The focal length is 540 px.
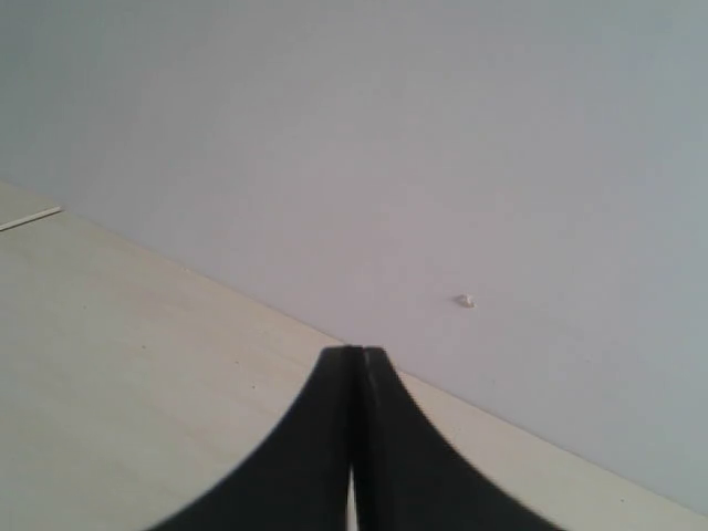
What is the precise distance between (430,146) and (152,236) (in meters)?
0.379

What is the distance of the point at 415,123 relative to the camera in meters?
0.621

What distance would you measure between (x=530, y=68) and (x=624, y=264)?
0.257 meters

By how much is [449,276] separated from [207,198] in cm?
32.0

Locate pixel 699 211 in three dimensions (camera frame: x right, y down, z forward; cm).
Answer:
(38.7, -3.2, 61.3)

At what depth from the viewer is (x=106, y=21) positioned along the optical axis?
62.9 cm

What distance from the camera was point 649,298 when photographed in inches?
25.81

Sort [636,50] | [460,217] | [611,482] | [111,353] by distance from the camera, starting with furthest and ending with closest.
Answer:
[611,482], [460,217], [636,50], [111,353]

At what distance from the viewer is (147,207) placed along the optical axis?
0.706 metres

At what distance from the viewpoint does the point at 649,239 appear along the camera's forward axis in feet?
2.072

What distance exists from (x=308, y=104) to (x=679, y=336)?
52.6 cm

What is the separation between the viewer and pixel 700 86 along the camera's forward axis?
22.40 inches

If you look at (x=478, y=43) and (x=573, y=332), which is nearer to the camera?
(x=478, y=43)

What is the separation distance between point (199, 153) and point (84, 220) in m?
0.196

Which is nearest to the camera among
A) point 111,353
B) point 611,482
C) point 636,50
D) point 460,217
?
point 111,353

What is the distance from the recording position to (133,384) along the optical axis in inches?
18.84

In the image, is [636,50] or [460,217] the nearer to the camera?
[636,50]

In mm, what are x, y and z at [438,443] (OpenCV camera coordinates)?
(13, 30, 80)

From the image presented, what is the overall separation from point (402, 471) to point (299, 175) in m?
0.604

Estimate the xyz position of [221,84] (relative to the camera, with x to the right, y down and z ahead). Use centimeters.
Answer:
(-15.2, -18.1, 63.6)

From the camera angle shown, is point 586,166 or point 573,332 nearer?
point 586,166

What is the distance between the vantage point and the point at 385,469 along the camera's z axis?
0.072 meters

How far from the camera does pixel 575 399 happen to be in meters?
0.717
